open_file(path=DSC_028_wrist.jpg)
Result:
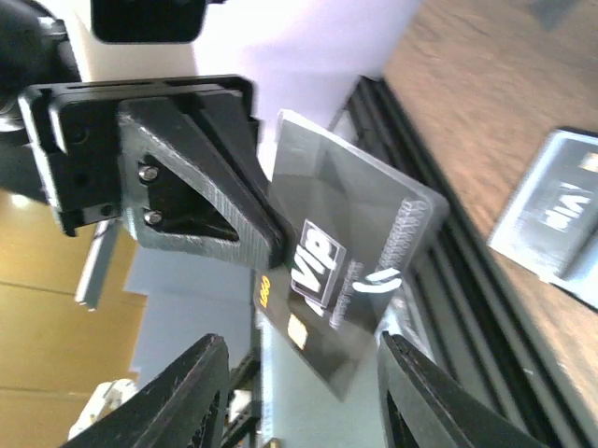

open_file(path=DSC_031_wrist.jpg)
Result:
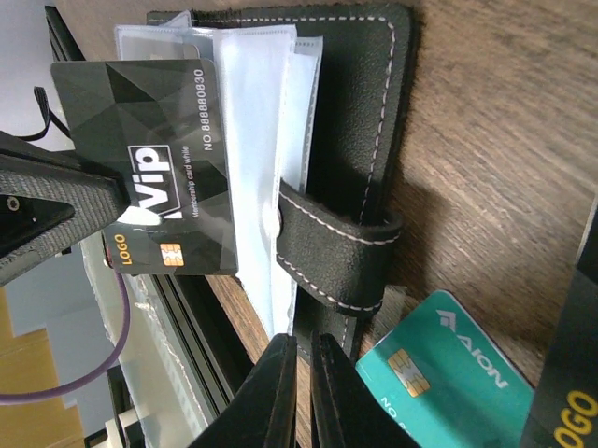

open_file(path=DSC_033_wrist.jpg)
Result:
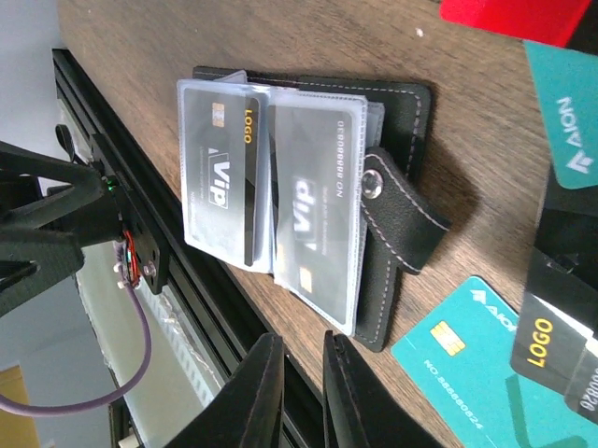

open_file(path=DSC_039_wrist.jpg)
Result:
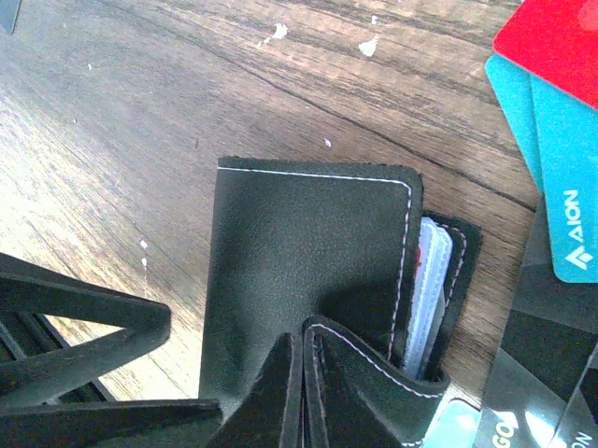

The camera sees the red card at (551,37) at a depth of 85 millimetres.
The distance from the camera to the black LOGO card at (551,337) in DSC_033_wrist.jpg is 101 millimetres.
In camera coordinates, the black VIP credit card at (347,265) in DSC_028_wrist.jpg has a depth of 102 millimetres.
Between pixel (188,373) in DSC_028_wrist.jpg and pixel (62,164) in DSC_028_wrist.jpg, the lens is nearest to pixel (188,373) in DSC_028_wrist.jpg.
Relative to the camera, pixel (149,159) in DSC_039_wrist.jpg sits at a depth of 163 millimetres.
